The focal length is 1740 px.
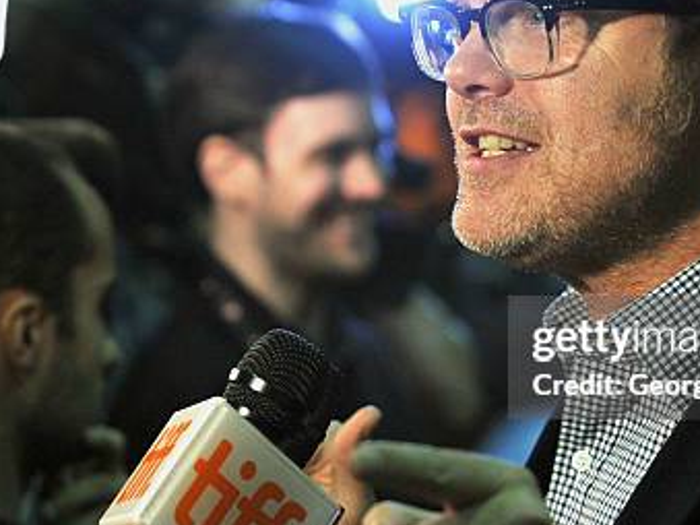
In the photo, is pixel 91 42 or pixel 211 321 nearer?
pixel 211 321

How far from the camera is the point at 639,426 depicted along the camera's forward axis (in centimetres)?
187

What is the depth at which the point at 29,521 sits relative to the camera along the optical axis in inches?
119

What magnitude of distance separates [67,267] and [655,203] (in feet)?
3.84

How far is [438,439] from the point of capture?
16.8ft

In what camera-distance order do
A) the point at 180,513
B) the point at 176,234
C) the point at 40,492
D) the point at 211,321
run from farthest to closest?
the point at 176,234, the point at 211,321, the point at 40,492, the point at 180,513

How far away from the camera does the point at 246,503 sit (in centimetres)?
136

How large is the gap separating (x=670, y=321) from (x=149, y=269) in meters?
2.86

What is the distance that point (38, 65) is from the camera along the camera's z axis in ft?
16.3

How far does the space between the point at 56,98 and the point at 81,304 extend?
87.8 inches

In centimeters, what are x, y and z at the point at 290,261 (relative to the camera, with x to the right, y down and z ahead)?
(-14, 0, 421)

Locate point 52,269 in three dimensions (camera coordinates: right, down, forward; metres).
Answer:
(-0.47, 0.01, 2.75)

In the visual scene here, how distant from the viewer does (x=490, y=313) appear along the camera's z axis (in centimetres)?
603

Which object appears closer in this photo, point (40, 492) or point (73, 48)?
point (40, 492)

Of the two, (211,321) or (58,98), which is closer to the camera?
(211,321)

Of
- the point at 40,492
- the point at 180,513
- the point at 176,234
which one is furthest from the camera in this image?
the point at 176,234

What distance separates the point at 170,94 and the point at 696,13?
2.60 m

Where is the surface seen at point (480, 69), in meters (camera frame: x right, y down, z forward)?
(0.15, -0.22, 1.95)

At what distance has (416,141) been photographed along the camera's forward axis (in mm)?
7326

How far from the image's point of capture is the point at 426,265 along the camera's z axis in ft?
18.8

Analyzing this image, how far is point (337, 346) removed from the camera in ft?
14.0

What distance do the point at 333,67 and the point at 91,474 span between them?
1.49m

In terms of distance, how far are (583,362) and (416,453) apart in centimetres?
80
